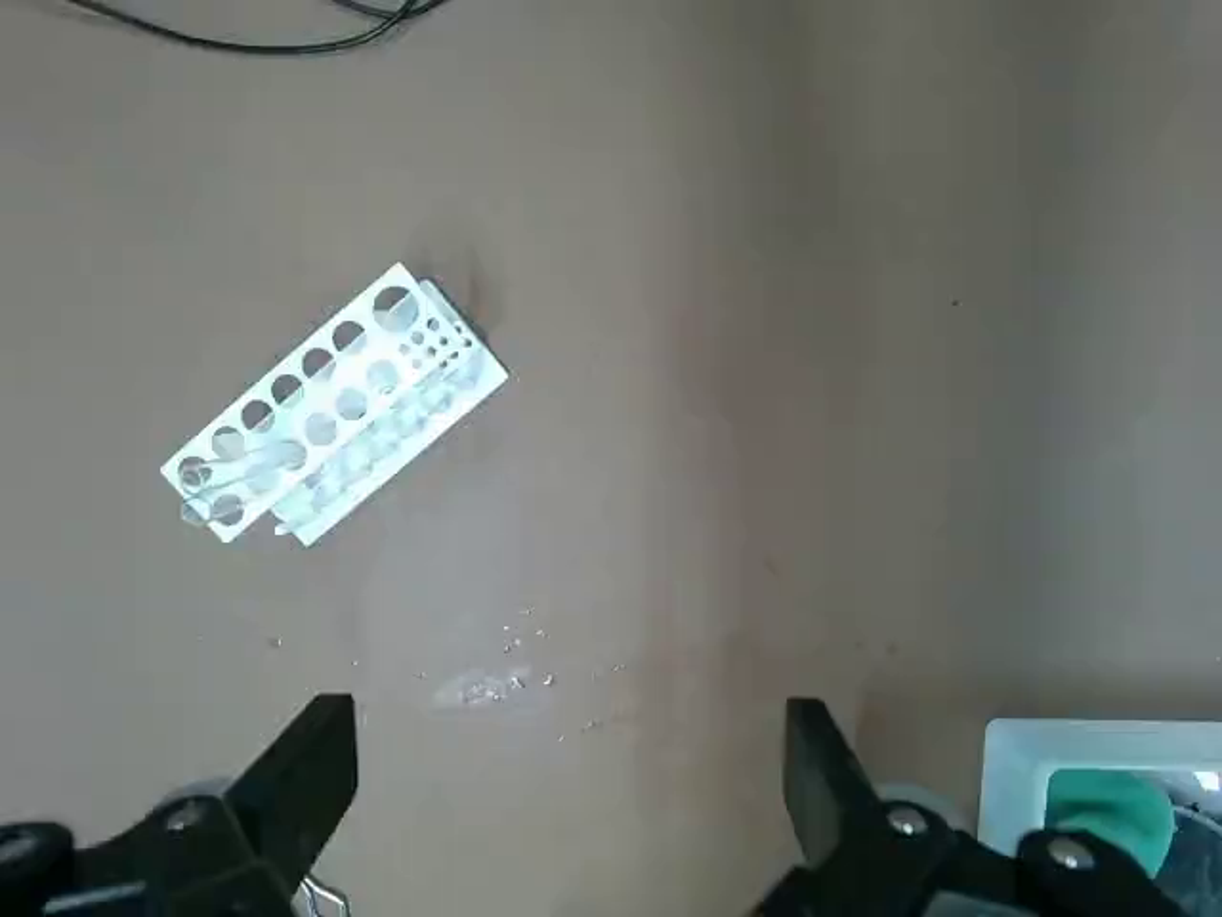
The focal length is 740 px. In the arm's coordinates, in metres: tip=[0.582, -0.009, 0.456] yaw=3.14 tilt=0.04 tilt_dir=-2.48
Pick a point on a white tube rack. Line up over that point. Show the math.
White tube rack: at (337, 405)
Spot straight below the gripper: (596, 474)
Gap right in the picture ≈ -0.175 m
Gap up in the picture ≈ 0.058 m
Picture right, in the arm's axes = (cos(yaw), sin(yaw)) = (cos(3.14), sin(3.14)) = (-1.000, 0.002)
Picture up, in the arm's axes = (-sin(yaw), cos(yaw)) = (-0.002, -1.000)
Move = gap right · picture right + gap up · picture up = -0.175 · (-1.000, 0.002) + 0.058 · (-0.002, -1.000) = (0.175, -0.058) m
New position = tip + move = (0.582, -0.009) + (0.175, -0.058) = (0.757, -0.067) m
Length of the move = √(0.175² + (-0.058)²) = 0.184 m
Already lined up (within 0.02 m)? 0.184 ≥ 0.02, so no
